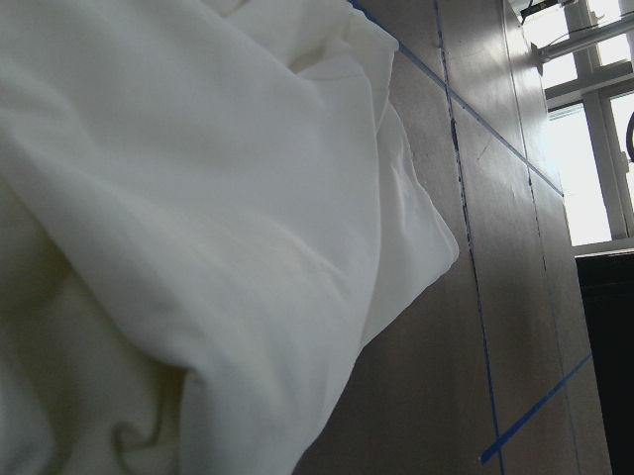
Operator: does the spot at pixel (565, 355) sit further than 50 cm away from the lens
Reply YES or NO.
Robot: YES
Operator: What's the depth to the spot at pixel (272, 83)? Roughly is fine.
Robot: about 26 cm
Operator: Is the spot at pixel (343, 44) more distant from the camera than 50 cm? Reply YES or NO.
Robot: NO
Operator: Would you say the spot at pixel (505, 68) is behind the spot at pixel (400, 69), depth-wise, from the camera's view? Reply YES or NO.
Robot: YES
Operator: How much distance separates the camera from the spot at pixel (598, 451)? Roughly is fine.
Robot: about 96 cm
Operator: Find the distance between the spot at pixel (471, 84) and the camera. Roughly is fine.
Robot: about 64 cm
